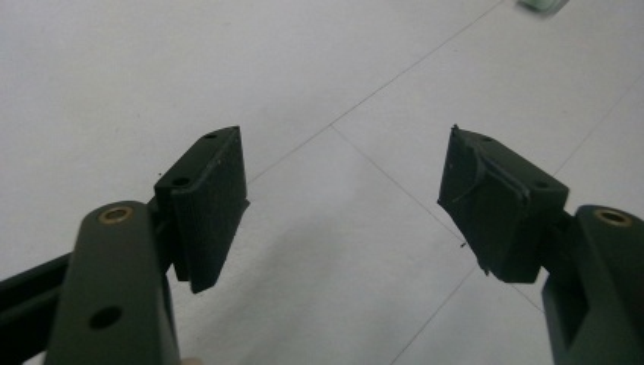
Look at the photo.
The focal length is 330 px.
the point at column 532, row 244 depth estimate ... 7.7 centimeters
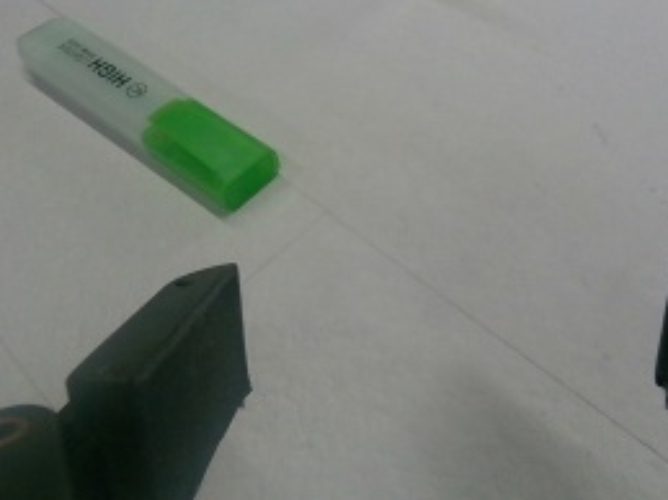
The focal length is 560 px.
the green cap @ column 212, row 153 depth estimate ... 18.1 centimeters
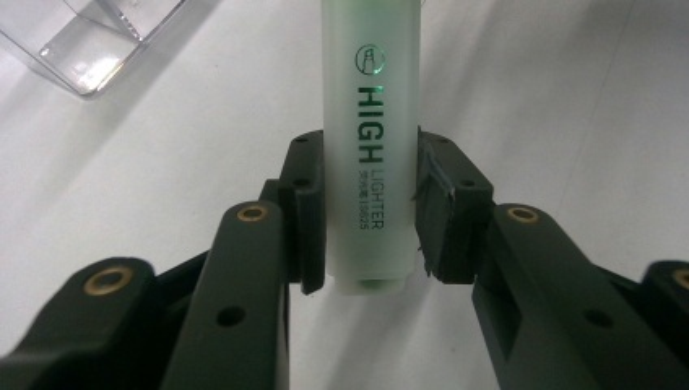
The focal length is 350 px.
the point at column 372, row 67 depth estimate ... 8.4 centimeters
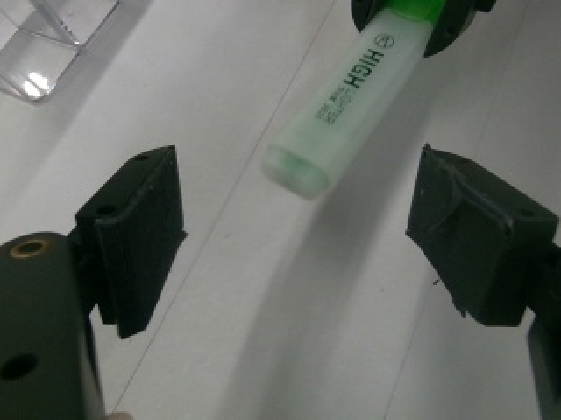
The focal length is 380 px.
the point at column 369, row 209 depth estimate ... 16.1 centimeters
